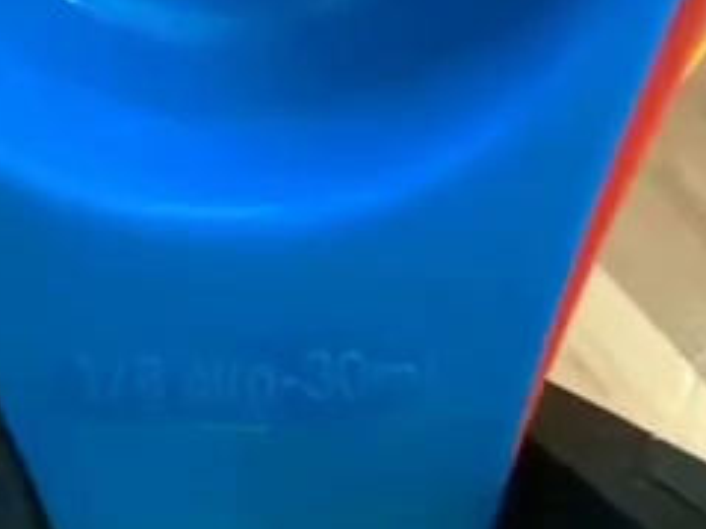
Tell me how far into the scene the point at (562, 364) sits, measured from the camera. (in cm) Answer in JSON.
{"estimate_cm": 15.9}
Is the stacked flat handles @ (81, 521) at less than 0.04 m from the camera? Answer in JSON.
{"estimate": false}
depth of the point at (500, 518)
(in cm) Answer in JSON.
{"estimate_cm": 8.3}
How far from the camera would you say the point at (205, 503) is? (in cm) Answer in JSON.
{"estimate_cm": 7.5}
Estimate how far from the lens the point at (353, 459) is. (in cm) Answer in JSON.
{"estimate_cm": 7.3}
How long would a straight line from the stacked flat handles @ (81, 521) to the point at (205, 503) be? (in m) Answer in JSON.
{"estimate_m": 0.011}
